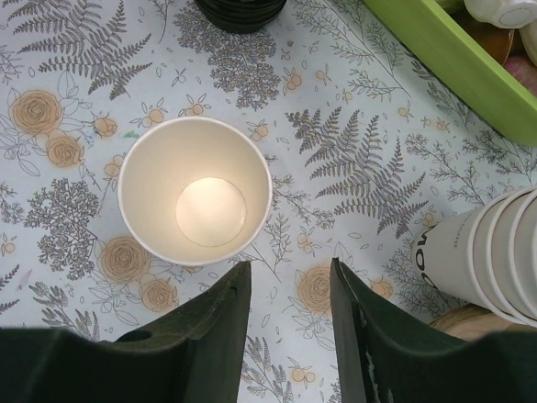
After going 10cm forward, am I still short of the green tray at pixel column 420, row 24? Answer yes or no.
=> Yes
Check whether the paper cup at pixel column 520, row 292 lies right of the TCP. Answer yes or no.
=> Yes
Is the green tray at pixel column 420, row 24 on the gripper's right or left side?
=> Right
Give the along-axis distance from the fingertip plane to the paper cup at pixel column 520, row 292. In centimeters, please.
=> 1.5cm
